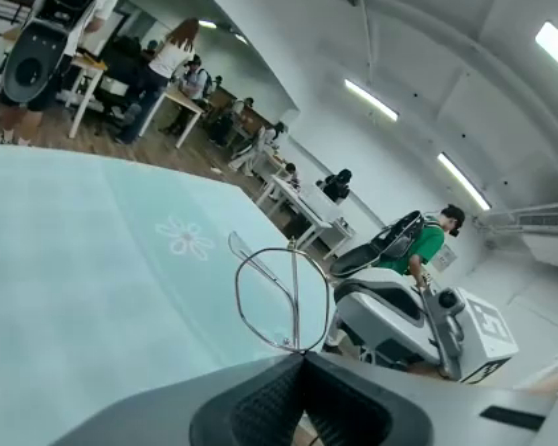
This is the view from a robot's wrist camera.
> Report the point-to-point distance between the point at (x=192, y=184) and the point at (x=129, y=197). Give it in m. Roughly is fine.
0.3 m.
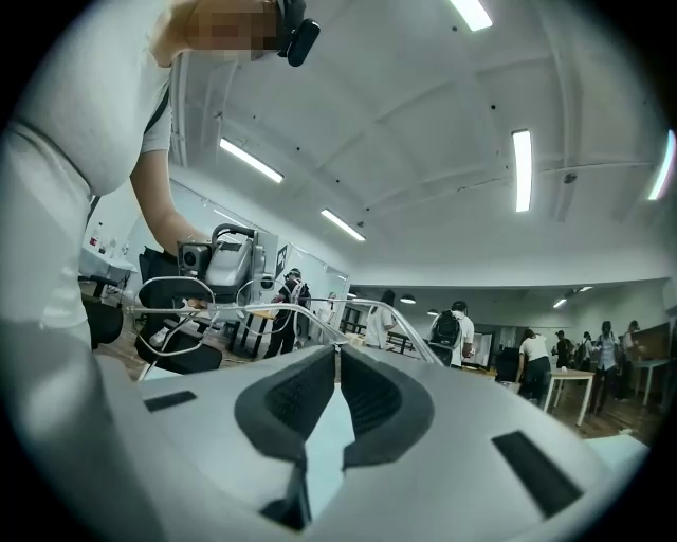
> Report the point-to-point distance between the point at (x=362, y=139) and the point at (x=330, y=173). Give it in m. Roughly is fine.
1.0 m.
